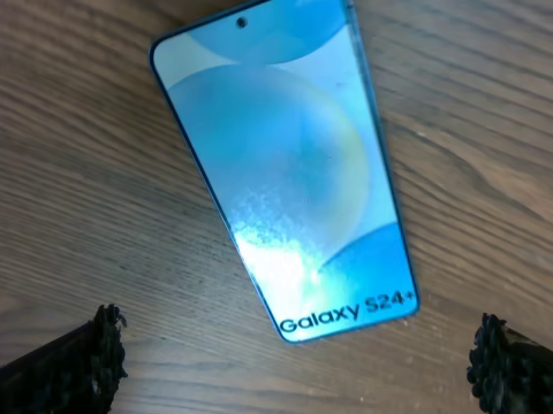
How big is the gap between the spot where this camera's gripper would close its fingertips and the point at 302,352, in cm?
12.8

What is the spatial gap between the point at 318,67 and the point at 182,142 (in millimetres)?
65

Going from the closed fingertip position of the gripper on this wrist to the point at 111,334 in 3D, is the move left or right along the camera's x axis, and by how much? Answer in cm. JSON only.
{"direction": "left", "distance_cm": 4.6}

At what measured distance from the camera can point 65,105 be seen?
0.158 metres

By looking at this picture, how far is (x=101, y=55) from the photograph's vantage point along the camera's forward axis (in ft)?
0.486

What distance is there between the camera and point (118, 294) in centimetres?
20.0

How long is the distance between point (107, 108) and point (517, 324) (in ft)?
0.765

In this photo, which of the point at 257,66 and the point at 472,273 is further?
the point at 472,273

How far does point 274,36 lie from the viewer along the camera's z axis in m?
0.133

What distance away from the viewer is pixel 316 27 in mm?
131

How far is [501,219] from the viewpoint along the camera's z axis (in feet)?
0.560

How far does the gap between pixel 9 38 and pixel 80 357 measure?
0.131 meters

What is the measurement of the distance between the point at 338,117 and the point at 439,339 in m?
0.143

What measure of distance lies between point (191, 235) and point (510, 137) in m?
0.150

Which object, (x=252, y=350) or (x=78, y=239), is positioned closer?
(x=78, y=239)

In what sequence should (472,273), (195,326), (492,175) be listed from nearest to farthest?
(492,175)
(472,273)
(195,326)

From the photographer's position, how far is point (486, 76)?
5.66 inches

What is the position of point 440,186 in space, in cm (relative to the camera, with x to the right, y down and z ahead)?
(7.5, -0.9, 16.5)

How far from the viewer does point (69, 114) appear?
15.9 centimetres

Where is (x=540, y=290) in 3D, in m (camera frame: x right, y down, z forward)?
(0.140, 0.044, 0.188)

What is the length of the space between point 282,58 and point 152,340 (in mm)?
167

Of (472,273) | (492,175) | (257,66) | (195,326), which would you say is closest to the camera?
(257,66)

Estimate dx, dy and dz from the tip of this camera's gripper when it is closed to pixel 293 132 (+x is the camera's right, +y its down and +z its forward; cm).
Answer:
(0.1, -6.3, 5.3)

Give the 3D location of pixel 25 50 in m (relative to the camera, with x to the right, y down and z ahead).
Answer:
(-0.096, -0.060, 0.149)

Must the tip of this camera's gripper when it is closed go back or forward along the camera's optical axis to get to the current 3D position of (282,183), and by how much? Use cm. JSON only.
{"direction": "forward", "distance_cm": 6.3}

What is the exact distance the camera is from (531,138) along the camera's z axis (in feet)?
0.504

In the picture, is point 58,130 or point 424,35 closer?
point 424,35
